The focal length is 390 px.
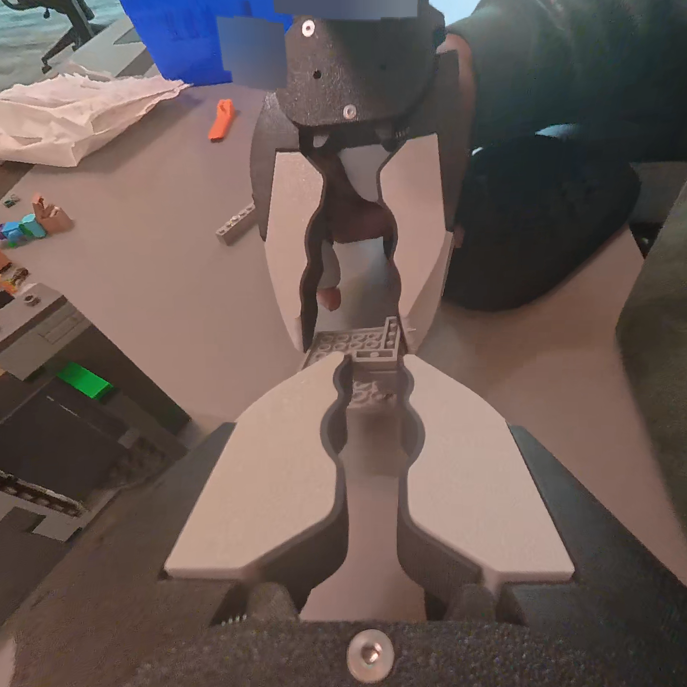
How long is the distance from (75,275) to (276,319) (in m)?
0.186

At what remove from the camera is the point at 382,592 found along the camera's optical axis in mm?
154

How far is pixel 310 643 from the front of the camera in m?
0.046

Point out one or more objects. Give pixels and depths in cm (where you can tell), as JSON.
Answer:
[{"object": "blue bin", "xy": [194, 16], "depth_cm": 50.9}, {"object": "plate", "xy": [345, 342]}, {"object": "small grey brick", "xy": [376, 357], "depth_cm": 14.1}, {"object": "dark sleeve", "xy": [593, 47], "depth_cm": 26.5}]

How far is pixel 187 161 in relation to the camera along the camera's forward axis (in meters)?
0.439

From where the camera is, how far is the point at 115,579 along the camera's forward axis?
0.197 ft

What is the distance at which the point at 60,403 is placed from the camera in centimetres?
17.4

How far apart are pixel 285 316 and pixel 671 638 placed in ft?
0.575

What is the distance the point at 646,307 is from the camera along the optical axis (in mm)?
195

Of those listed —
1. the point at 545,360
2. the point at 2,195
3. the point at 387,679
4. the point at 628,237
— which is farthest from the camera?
the point at 2,195

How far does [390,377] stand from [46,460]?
15.5 cm

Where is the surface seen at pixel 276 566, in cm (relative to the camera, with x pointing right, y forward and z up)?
(-1.1, 6.1, -3.7)

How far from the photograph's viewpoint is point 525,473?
0.076 metres

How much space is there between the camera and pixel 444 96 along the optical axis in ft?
0.567

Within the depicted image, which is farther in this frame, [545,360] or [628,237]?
[628,237]

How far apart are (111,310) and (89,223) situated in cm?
13.3

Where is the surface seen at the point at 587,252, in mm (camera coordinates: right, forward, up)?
(161, 250, 57)

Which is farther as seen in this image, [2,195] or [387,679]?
[2,195]
